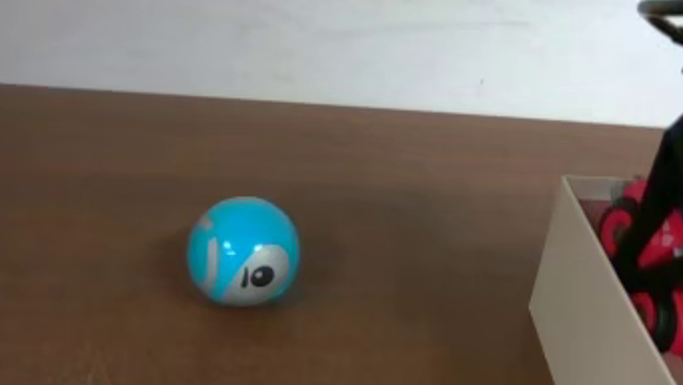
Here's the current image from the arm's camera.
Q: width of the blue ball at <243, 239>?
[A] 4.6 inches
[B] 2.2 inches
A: [B] 2.2 inches
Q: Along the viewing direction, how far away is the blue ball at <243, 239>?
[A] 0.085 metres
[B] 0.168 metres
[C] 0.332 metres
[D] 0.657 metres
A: [C] 0.332 metres
